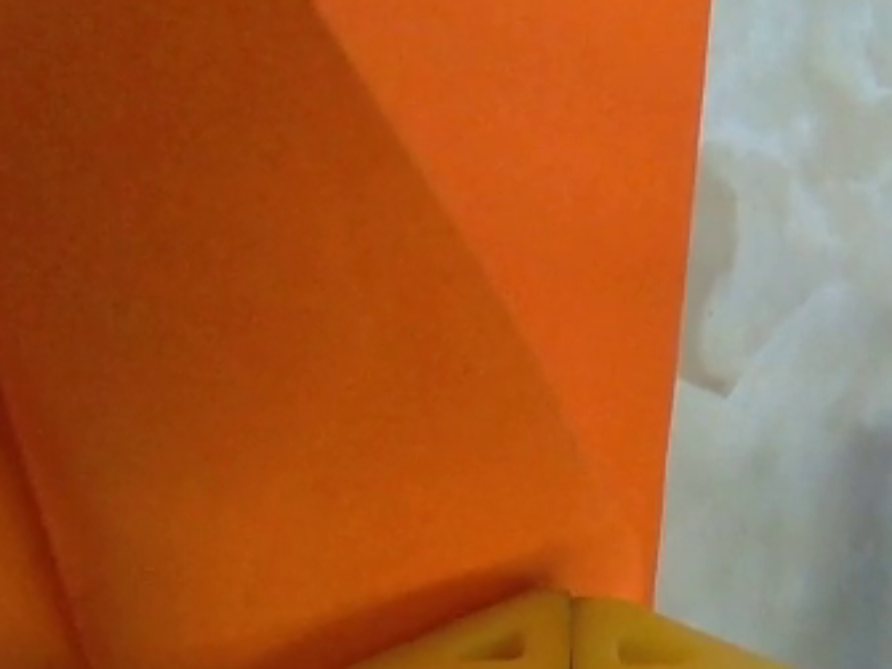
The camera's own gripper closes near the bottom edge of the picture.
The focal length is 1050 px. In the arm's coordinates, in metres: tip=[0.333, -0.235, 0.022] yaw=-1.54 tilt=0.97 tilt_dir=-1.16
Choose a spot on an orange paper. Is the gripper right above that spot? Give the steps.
Orange paper: at (264, 283)
Going straight down, the gripper lands at: (508, 625)
Gap right in the image ≈ -0.030 m
Gap up in the image ≈ 0.036 m
Image right, in the arm's axes = (cos(yaw), sin(yaw)) = (cos(-1.54), sin(-1.54)) = (0.031, -1.000)
Image up, in the arm's axes = (-sin(yaw), cos(yaw)) = (1.000, 0.031)
Move = gap right * image right + gap up * image up = -0.030 * (0.031, -1.000) + 0.036 * (1.000, 0.031) = (0.035, 0.031) m
Goal = tip + move = (0.333, -0.235) + (0.035, 0.031) = (0.368, -0.204) m
Length of the move = sqrt(0.035^2 + 0.031^2) = 0.047 m
Lined up (within 0.02 m)? 0.047 >= 0.02, so no
